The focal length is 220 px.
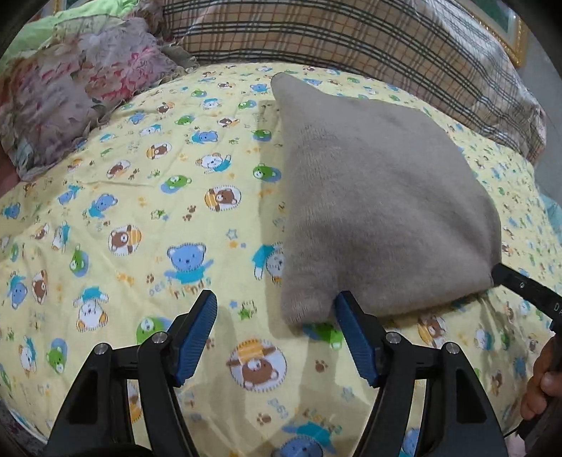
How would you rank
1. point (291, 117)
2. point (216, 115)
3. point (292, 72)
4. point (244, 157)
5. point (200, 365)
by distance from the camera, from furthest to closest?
point (292, 72), point (216, 115), point (244, 157), point (291, 117), point (200, 365)

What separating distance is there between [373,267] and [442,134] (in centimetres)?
23.8

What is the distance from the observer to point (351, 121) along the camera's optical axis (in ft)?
0.517

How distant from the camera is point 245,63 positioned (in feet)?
1.235

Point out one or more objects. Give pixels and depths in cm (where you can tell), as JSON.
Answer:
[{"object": "plaid pillow", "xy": [351, 37]}, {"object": "grey garment", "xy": [380, 197], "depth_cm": 11.7}, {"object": "bedsheet", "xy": [138, 218], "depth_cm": 15.4}]

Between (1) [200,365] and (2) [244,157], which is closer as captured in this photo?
(1) [200,365]

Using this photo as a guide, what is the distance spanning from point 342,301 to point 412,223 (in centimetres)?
6.6

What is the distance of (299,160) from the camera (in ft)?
0.440

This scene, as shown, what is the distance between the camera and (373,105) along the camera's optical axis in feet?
0.787

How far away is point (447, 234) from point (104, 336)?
9.49 inches

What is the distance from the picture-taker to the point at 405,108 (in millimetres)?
243

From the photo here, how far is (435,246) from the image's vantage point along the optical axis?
0.115 metres

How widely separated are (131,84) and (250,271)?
0.407 metres

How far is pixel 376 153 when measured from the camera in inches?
5.25

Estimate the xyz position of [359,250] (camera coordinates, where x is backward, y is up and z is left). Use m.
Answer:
(-0.108, -0.011, -0.041)

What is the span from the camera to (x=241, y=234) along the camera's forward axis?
0.521 feet

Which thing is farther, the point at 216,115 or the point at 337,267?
the point at 216,115

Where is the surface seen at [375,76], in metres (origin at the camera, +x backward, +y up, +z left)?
(-0.386, 0.354, -0.220)
